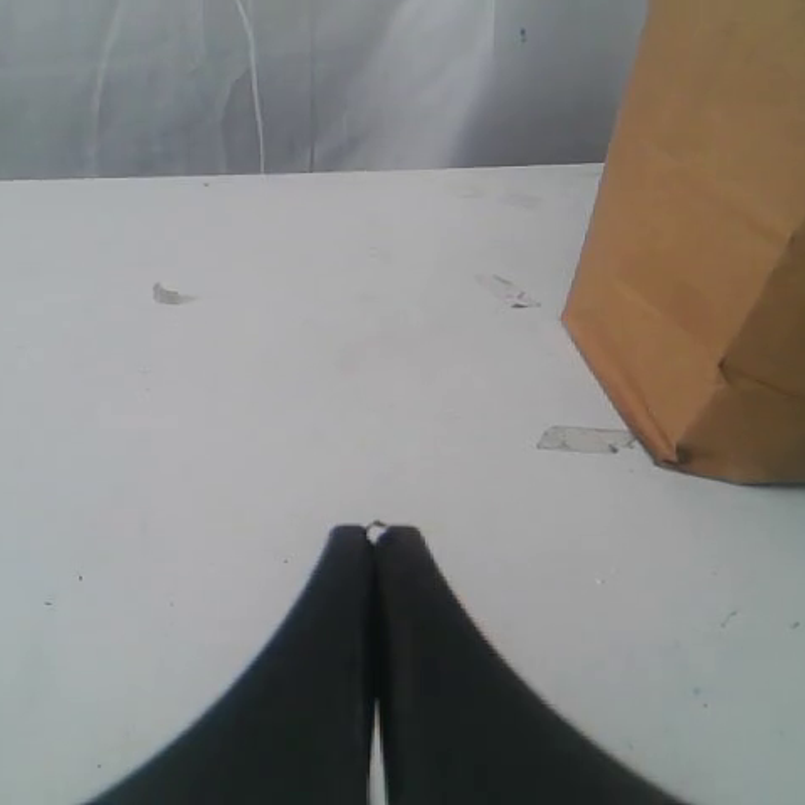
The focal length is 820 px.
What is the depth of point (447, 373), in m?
0.47
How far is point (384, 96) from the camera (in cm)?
76.3
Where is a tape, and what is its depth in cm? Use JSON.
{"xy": [585, 439], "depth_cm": 42.5}
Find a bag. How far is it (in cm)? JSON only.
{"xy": [753, 251], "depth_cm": 34.1}
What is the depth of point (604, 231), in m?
0.43
